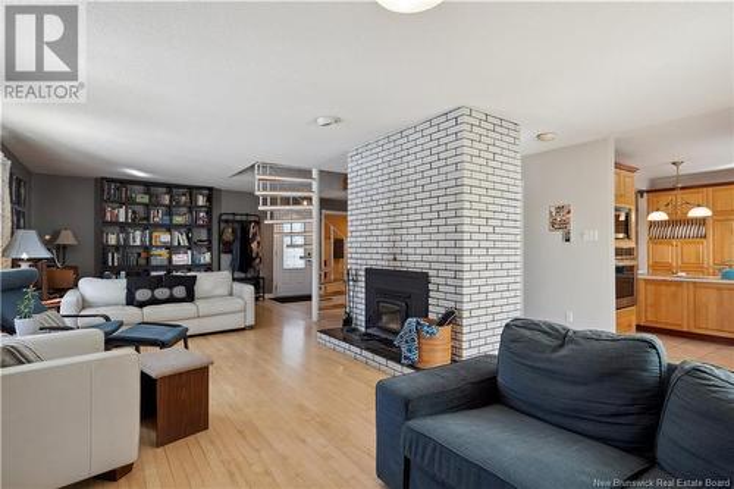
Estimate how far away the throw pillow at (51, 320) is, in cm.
307.6
